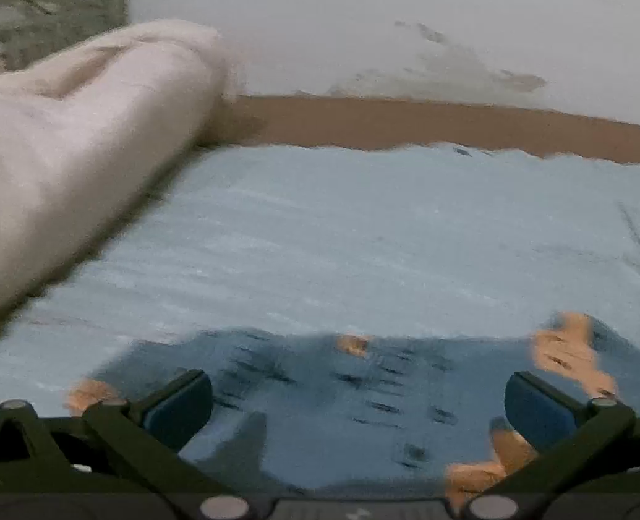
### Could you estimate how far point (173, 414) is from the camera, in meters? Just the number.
0.113

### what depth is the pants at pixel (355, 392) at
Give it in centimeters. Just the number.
23.5

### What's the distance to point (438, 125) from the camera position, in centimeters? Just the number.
102.7

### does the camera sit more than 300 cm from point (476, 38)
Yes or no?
No

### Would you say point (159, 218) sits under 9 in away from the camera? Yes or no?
No

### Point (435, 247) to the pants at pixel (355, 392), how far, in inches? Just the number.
8.1

